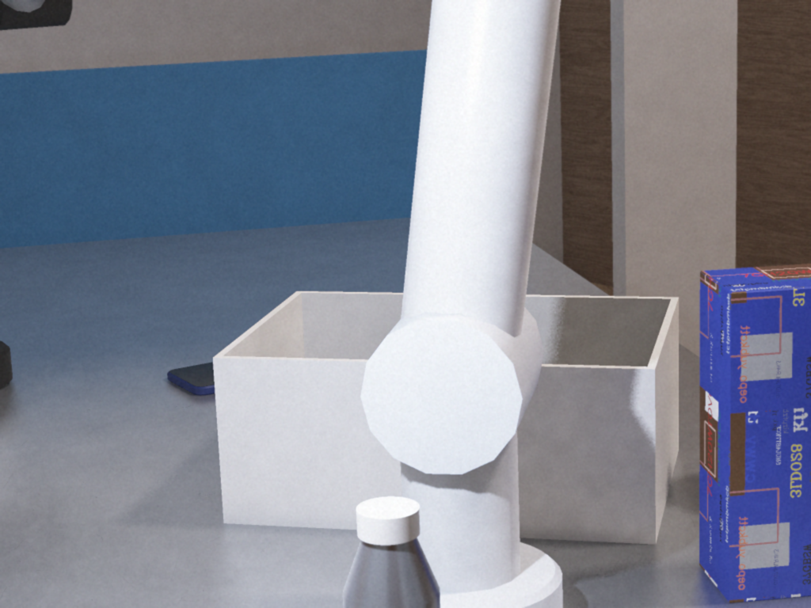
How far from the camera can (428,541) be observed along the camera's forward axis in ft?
3.204

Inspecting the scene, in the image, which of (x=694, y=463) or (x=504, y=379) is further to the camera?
(x=694, y=463)

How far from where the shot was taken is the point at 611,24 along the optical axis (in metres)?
3.602

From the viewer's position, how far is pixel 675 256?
3.663 metres

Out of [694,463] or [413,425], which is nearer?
[413,425]

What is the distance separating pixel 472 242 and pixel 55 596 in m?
0.372

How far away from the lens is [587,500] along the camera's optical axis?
1.134m

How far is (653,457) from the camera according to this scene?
111.7cm

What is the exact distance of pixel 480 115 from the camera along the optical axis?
910mm

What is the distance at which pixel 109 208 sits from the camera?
222.2cm

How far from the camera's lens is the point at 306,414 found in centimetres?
116.6

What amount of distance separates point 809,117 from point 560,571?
13.149 ft

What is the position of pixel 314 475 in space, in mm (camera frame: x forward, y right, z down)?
(1175, -62, 117)

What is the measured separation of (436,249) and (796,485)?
0.270 meters

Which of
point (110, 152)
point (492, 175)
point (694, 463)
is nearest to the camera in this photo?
point (492, 175)

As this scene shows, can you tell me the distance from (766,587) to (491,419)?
22.6 centimetres

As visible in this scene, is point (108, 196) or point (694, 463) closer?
point (694, 463)

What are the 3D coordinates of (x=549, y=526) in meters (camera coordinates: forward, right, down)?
(1.145, 0.096, 0.149)

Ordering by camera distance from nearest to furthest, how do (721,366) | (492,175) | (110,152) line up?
(492,175), (721,366), (110,152)

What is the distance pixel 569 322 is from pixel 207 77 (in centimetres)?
102.4

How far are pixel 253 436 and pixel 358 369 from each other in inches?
3.60

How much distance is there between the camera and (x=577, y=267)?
566.1cm

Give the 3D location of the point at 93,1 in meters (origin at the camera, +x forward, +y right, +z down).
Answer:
(4.472, -0.814, -0.790)
